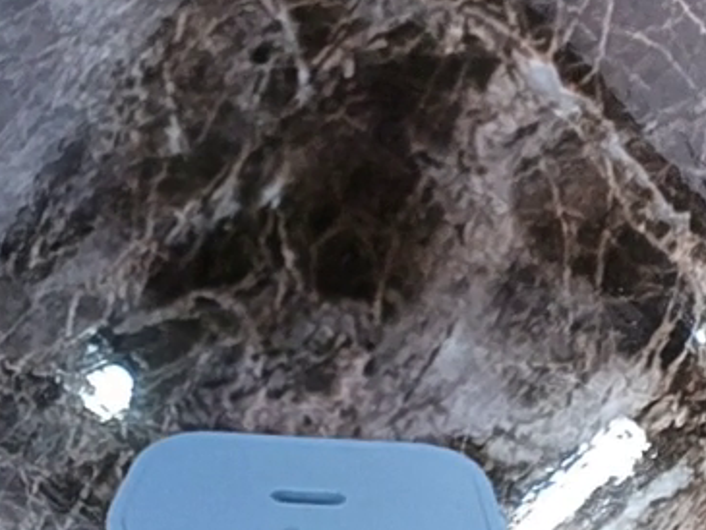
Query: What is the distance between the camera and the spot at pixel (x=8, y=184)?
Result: Approximately 0.075 m.
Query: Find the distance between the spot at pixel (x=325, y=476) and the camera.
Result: It's about 0.073 m away.
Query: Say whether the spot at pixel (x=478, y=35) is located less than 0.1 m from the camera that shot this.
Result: Yes
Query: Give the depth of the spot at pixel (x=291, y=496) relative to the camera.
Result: I'd estimate 0.069 m.
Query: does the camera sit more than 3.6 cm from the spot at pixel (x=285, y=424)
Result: Yes
